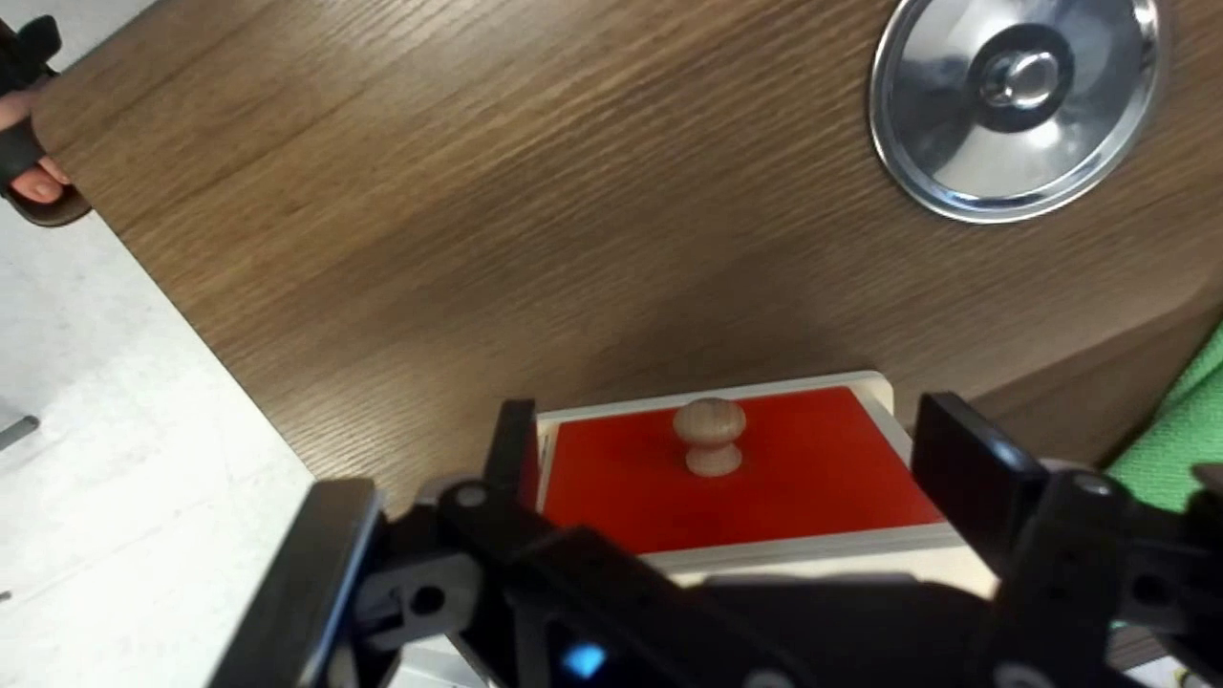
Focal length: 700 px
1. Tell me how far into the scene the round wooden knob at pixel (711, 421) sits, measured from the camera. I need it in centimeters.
About 22.3 centimeters.
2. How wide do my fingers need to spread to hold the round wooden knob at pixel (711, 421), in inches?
About 0.8 inches.
